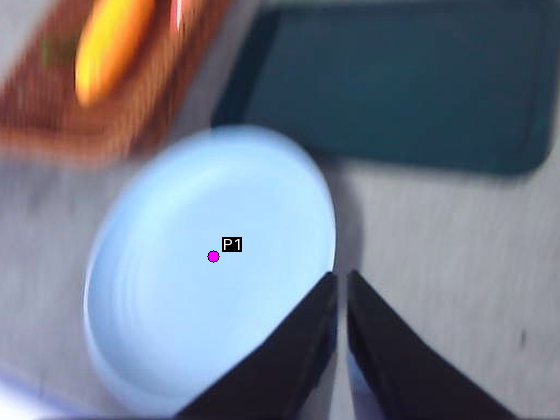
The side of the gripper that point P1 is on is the left.
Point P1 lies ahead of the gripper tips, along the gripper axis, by 20.9 cm.
